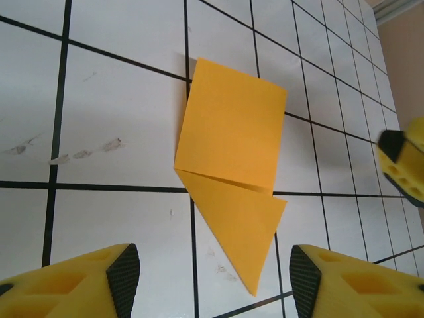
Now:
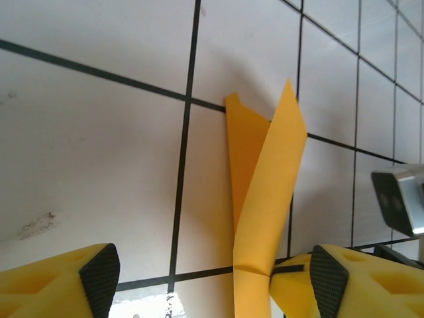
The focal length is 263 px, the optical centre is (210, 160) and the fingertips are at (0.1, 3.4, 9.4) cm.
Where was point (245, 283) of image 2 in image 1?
[239, 205]
